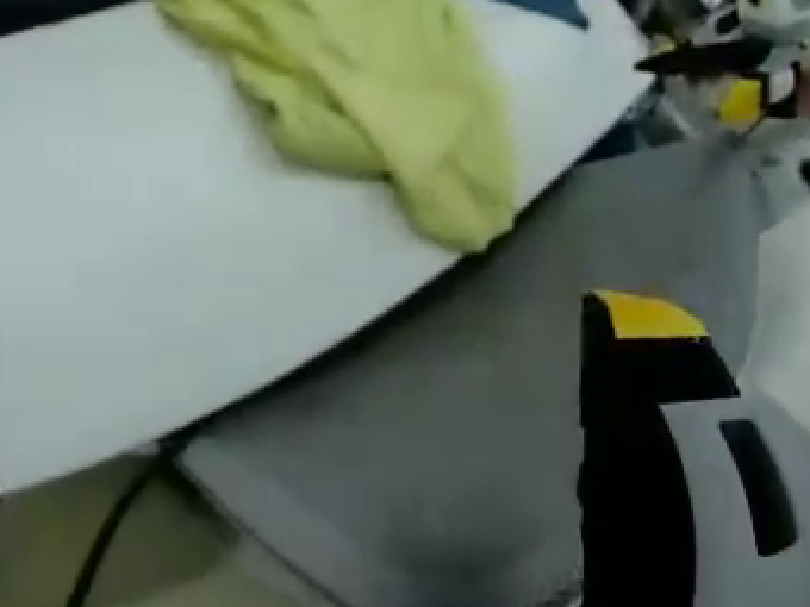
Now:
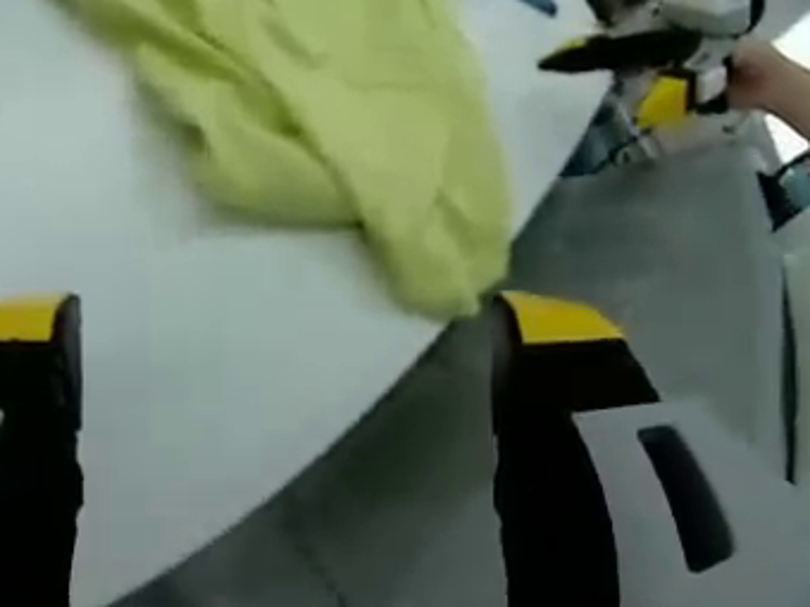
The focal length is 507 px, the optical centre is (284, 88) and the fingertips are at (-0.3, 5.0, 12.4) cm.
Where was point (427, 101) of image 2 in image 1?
[445, 94]
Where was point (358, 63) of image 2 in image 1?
[391, 67]
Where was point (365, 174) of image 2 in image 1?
[391, 141]
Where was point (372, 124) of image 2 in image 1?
[399, 109]
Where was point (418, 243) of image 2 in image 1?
[432, 192]
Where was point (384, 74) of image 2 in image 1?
[412, 75]
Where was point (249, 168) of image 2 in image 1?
[310, 135]
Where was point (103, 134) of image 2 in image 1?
[207, 115]
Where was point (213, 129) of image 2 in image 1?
[285, 108]
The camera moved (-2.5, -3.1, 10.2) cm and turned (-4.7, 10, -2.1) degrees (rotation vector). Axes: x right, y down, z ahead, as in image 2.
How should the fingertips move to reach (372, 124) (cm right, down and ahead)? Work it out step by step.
Match in image 1: (399, 109)
Lens distortion: small
Without the rotation = (399, 109) rotated by (4.7, -10, 2.1) degrees = (309, 70)
Shift in x = 309 - 372 = -63 px
Pixels from centre = 309 - 284 = 25 px
Depth = (focal length * move right - pixels from centre * move ahead) / shift = (507 * (-2.5) - 25 * 10.2) / (-63) = (-1267.5 - 255) / (-63) = -1522.5 / (-63) = 24.2 cm
Right of the camera = (x - centre x) * depth / focal length = (372 - 284) * 24.2 / 507 = 4.2 cm
Down from the camera = (y - centre y) * depth / focal length = (124 - 88) * 24.2 / 507 = 1.7 cm
Offset = (right, down, depth) - fingertips = (4.2, 1.7, 24.2) - (-0.3, 5.0, 12.4) = (4.5, -3.3, 11.8) cm
Would closing now pinch that exact spot? no
